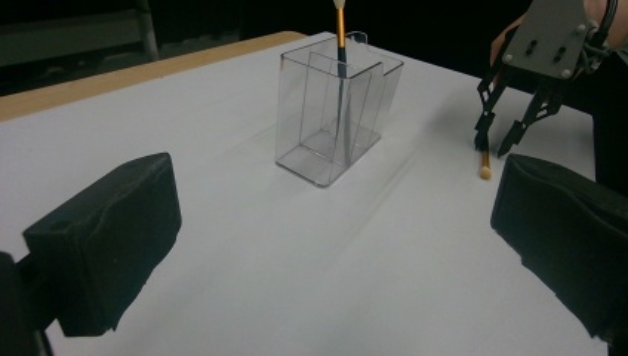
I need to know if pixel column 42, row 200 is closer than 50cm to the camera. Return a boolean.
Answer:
True
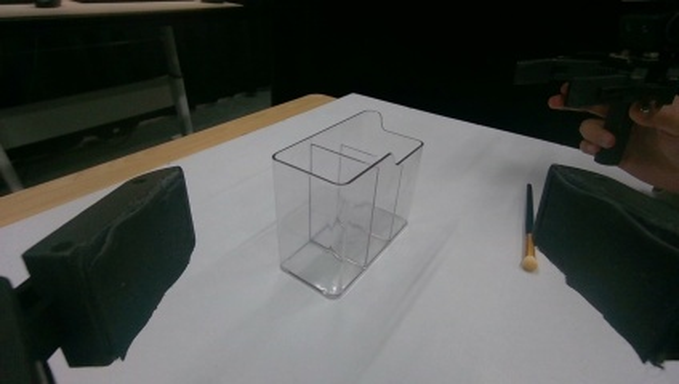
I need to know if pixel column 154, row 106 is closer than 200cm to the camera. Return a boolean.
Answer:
True
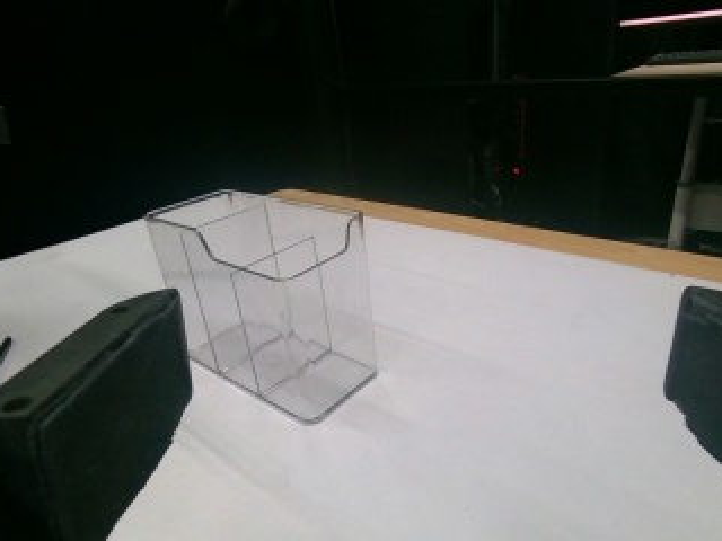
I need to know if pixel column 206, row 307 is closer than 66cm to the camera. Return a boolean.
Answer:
True
